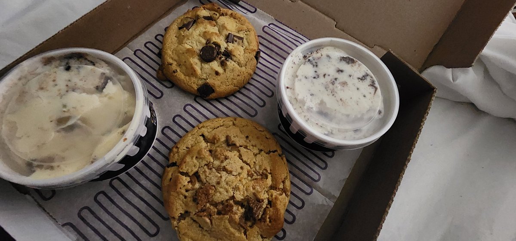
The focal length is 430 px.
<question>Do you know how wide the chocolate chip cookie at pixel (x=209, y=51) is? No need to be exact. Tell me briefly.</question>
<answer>It's about 84 millimeters across.</answer>
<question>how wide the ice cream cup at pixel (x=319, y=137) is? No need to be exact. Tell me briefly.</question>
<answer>It's about 93 millimeters across.</answer>
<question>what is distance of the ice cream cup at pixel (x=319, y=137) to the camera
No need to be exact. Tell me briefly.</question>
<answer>About 310 millimeters.</answer>
